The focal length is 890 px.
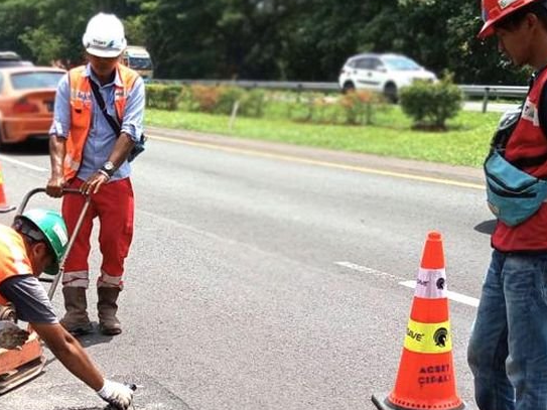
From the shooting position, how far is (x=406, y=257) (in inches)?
312

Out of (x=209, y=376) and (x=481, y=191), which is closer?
(x=209, y=376)

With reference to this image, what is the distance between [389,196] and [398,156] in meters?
5.34

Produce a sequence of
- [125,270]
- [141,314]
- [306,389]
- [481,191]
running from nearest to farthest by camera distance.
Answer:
[306,389] < [141,314] < [125,270] < [481,191]

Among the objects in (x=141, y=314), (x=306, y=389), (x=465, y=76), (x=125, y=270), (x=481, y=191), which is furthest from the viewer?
(x=465, y=76)

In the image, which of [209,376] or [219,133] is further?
[219,133]

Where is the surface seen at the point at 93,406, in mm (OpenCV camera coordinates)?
(-863, 971, 4189)

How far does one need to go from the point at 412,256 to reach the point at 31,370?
168 inches

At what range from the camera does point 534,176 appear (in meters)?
3.43

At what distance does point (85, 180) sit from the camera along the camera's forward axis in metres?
5.43

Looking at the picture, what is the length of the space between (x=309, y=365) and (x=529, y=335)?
169 cm

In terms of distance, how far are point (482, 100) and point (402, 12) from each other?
23207 millimetres

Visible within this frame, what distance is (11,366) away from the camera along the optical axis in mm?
4381

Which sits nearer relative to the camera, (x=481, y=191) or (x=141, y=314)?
(x=141, y=314)

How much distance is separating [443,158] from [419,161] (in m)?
0.68

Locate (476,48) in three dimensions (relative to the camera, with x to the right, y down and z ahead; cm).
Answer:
(203, -158, 946)

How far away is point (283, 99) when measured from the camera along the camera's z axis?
29.7 m

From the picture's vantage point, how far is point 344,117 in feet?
79.7

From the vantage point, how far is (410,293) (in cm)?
672

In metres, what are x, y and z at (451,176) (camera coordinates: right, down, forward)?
(2.55, -0.40, 13.48)

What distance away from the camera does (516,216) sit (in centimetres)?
347

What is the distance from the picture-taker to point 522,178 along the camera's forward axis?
344 cm

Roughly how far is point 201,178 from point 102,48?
7.78 meters
